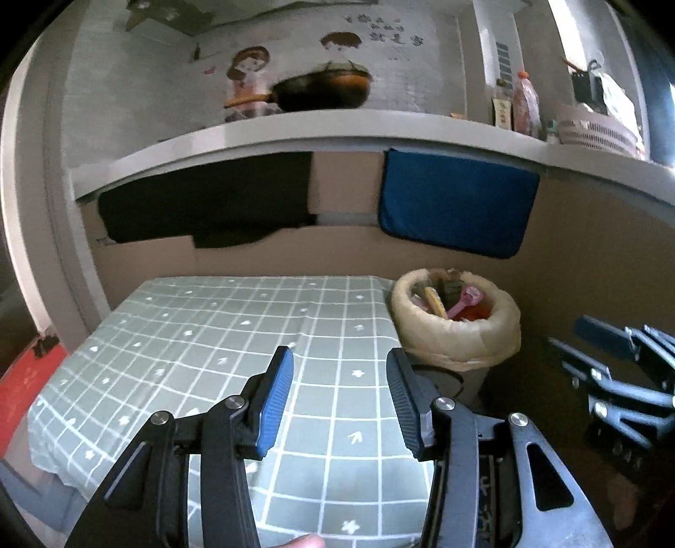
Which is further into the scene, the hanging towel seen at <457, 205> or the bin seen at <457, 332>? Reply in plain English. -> The hanging towel is more distant.
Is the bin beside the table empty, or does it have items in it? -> The bin has items in it.
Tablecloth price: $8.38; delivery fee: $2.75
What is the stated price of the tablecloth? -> The stated price of the tablecloth is $8.38.
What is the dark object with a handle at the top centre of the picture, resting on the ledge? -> A wok or frying pan.
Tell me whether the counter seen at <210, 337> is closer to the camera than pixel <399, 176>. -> Yes
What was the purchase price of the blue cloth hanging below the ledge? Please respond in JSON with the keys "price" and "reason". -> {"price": null, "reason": "The photo does not show what the cloth cost."}
